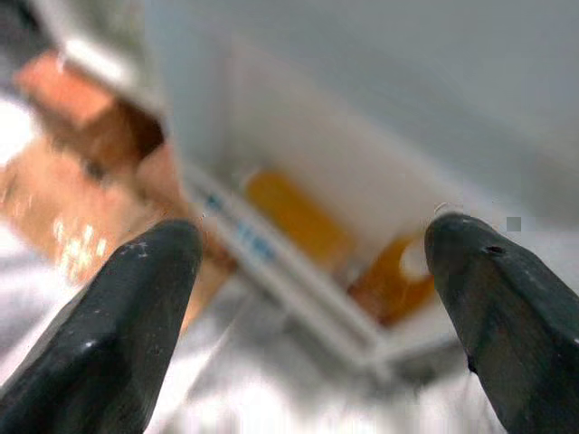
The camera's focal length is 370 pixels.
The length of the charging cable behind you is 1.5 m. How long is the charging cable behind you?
The charging cable is 1.5 m long.
Pixel (x=201, y=319) and the orange bottles located at (x=388, y=280): which is further from the camera?
Pixel (x=201, y=319).
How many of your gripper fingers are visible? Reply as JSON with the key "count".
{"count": 2}
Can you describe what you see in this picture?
Between two dark gripper fingers, a blurry view shows a white open compartment holding orange and amber bottle-like items, with brown box-like objects to the left and a shiny silvery surface below.
So how far away from us is pixel (x=70, y=310) in this picture? Answer in inches.
2.3 inches.
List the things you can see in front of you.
I can see two dark gripper fingers, a white compartment, orange bottle-like items, brown box-like objects and a shiny silvery surface.
